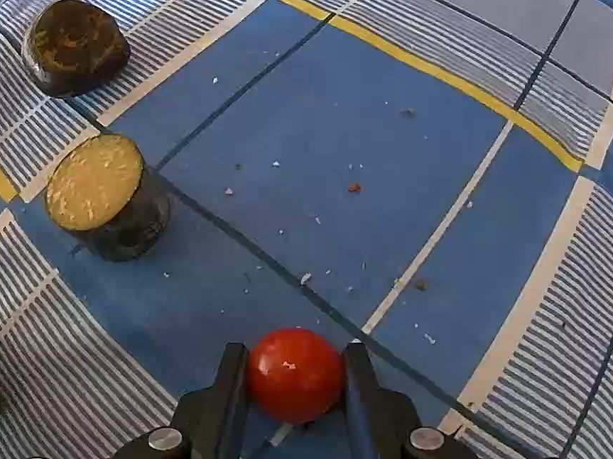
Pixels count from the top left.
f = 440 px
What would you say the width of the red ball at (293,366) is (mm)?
approximately 26 mm
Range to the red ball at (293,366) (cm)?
approximately 10.7 cm
